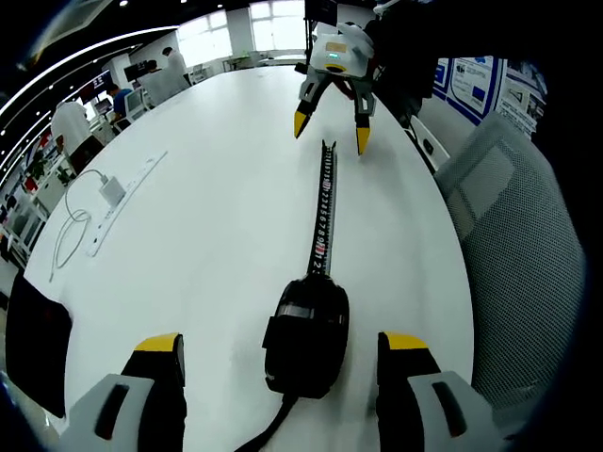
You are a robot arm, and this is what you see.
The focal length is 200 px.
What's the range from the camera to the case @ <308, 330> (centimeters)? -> Looks like 9.4cm.
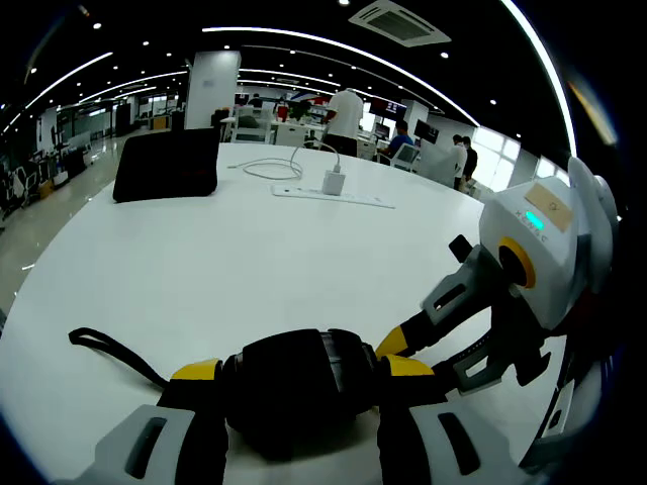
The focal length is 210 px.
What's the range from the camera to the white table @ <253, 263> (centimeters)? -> Looks like 24.3cm.
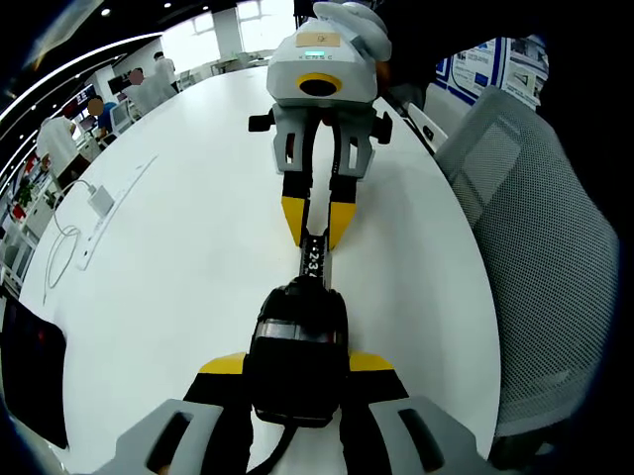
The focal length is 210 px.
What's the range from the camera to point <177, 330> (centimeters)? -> Looks like 16.4cm.
